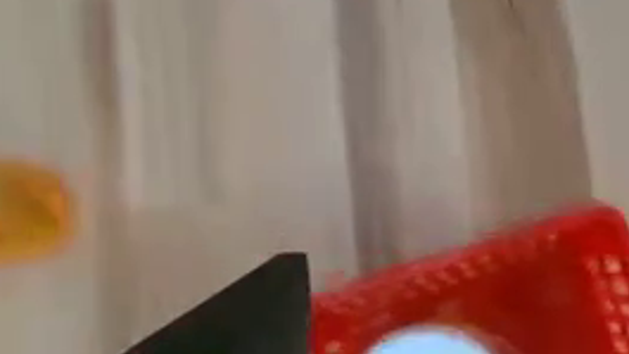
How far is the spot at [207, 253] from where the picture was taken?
Looks like 302 mm.
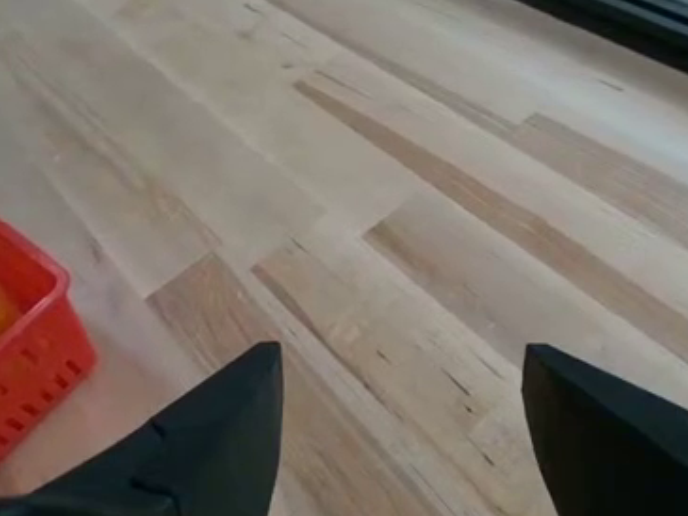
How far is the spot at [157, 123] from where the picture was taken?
Looks like 348 mm.
